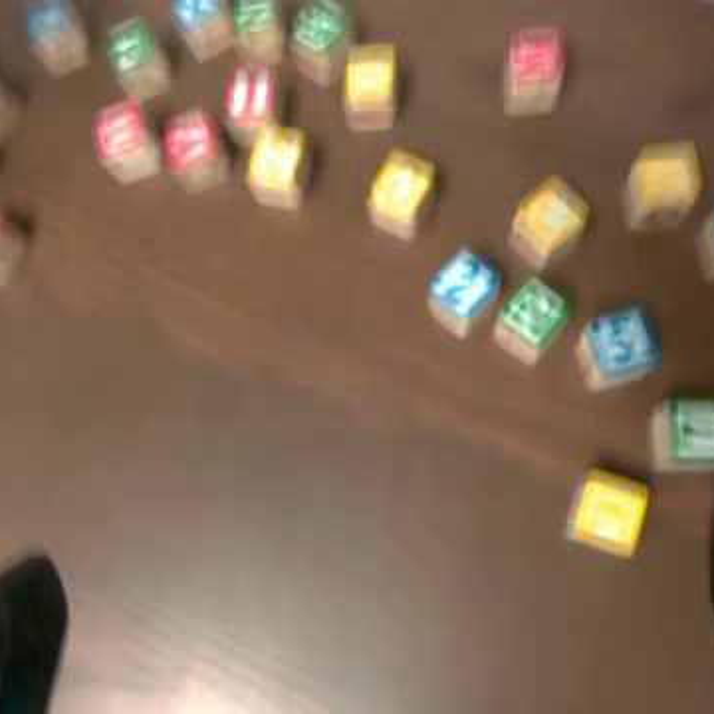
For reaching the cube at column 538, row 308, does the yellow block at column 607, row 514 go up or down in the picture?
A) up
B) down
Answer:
A
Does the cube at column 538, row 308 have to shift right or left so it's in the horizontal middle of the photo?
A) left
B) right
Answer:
A
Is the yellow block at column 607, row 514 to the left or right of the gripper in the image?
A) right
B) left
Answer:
A
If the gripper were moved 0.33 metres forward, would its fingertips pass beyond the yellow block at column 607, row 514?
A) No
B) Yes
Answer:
B
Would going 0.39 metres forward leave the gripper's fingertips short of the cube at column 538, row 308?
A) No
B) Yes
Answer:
A
